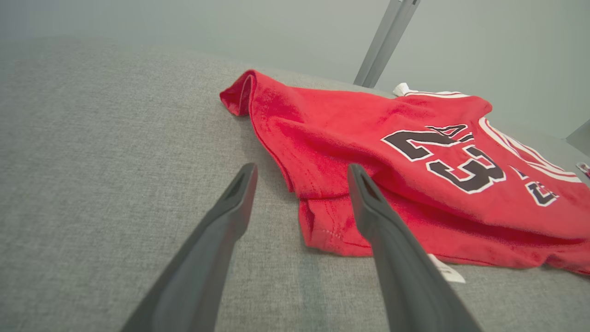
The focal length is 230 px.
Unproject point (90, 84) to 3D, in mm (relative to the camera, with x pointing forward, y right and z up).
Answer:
(193, -184, 66)

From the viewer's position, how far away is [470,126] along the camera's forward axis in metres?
0.30

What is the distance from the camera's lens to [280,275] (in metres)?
0.12

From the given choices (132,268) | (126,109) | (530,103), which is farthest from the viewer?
(530,103)

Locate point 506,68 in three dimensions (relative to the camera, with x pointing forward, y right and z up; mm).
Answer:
(657, 648, 277)

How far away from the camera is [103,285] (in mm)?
100

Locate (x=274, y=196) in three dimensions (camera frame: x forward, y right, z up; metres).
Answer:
(0.155, -0.014, -0.026)

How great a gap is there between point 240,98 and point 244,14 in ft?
1.38

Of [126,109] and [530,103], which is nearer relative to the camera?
[126,109]

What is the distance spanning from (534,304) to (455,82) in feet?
2.34

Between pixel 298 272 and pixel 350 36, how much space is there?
0.59 m

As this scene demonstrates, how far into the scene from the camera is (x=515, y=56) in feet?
2.07

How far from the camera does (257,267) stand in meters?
0.12

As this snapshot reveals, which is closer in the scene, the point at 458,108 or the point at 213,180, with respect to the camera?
the point at 213,180

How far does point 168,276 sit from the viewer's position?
5.7 centimetres

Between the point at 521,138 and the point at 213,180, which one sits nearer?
the point at 213,180

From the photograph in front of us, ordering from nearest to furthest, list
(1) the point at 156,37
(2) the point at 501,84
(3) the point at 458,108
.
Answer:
(3) the point at 458,108 < (1) the point at 156,37 < (2) the point at 501,84

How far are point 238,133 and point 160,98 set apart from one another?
8.1cm

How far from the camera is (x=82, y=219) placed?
11.6 cm

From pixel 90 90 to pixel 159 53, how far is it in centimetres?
10.5

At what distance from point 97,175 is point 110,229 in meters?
0.04

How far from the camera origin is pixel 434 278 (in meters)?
0.06

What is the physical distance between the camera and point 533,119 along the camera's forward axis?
806mm
